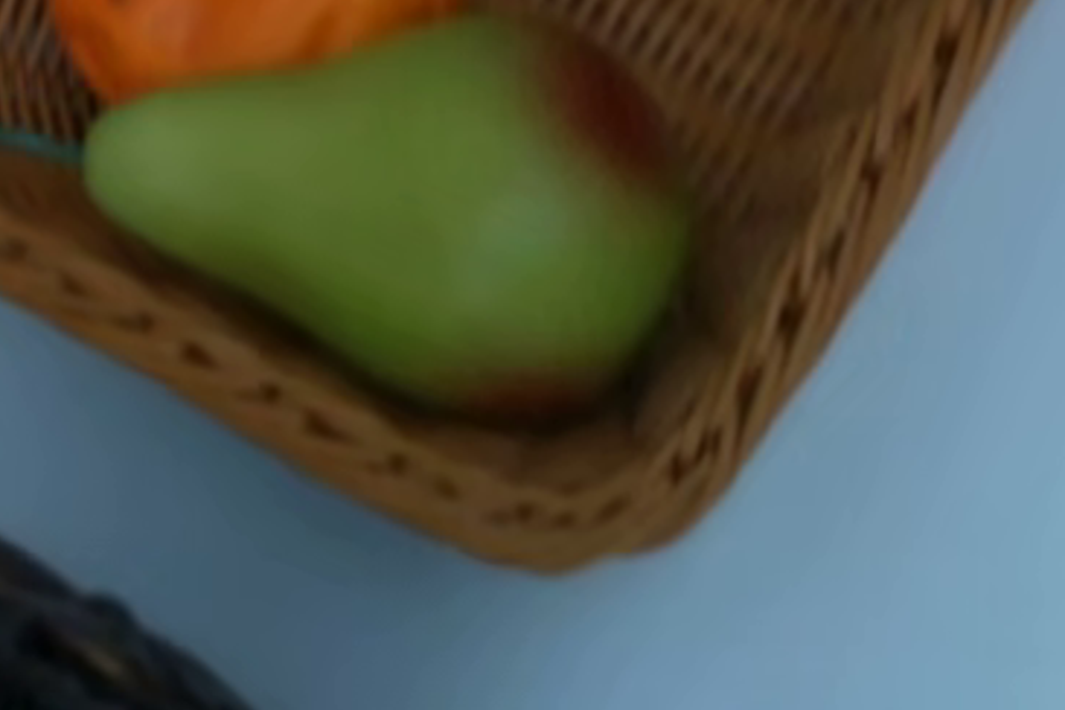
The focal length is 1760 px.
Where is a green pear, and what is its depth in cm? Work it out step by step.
Location: (455, 199)
Opposite edges: (310, 333), (499, 19)
Size in pixels = sqrt((499 - 310)^2 + (333 - 19)^2) = 366 px
Physical size ≈ 6.4 cm
Depth = focal length * physical size / size in pixels = 1760 * 6.4 / 366 = 30.8 cm
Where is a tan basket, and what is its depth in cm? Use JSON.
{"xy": [813, 33], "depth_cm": 35.9}
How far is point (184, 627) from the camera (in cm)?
35.9
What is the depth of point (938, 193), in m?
0.357
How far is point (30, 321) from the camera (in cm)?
36.8
